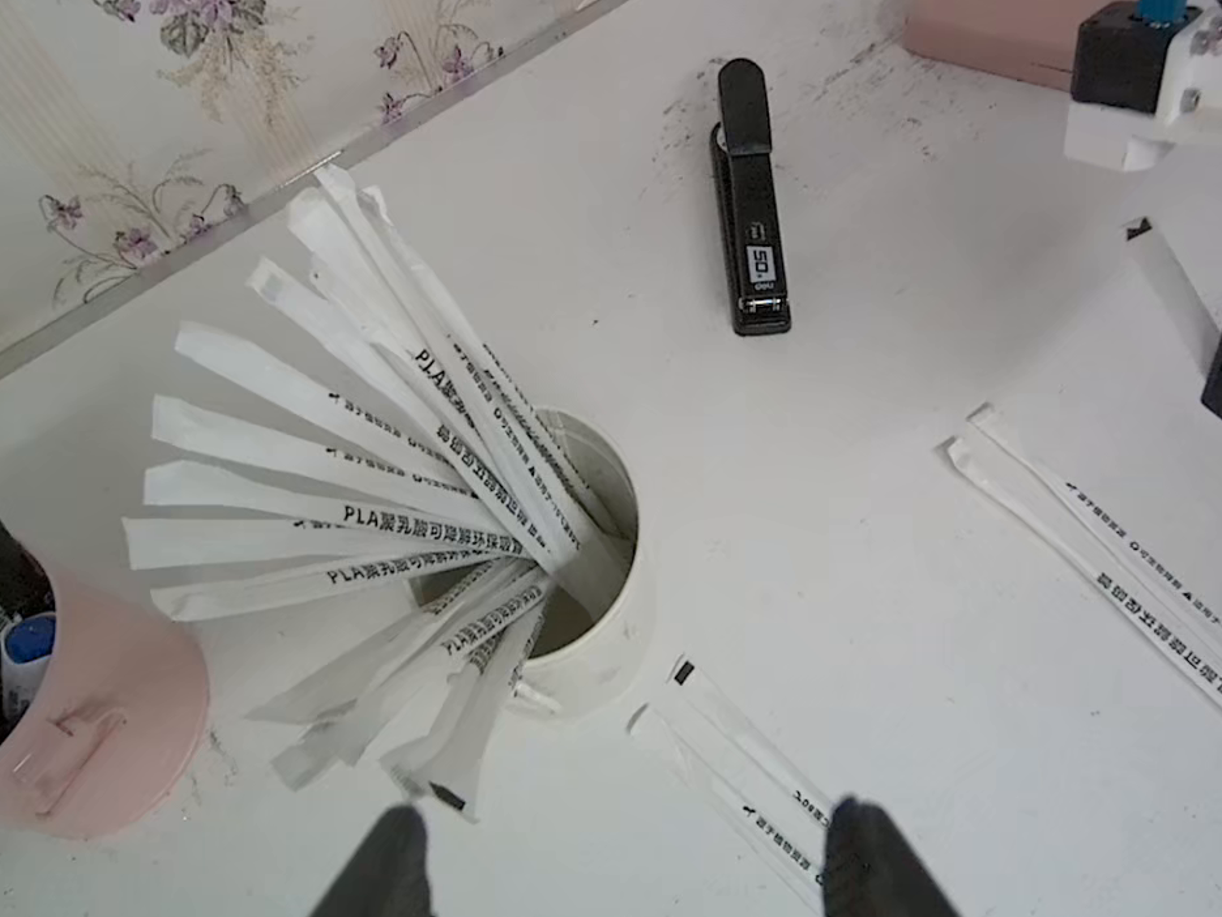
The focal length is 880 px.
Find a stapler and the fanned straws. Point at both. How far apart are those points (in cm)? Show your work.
Stapler: at (752, 213), depth ≈ 48.5 cm
Fanned straws: at (360, 472), depth ≈ 30.5 cm
Gap in the image plane ≈ 19.2 cm
Depth gap = 48.5 - 30.5 = 18.0 cm
Straight-line distance = sqrt(gap in the image plane^2 + depth gap^2) = sqrt(19.2^2 + 18.0^2) = 26.3 cm
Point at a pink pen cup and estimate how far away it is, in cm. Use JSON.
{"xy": [103, 734], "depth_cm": 34.2}
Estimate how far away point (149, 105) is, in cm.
51.3
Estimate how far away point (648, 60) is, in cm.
61.0
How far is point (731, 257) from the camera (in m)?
0.51
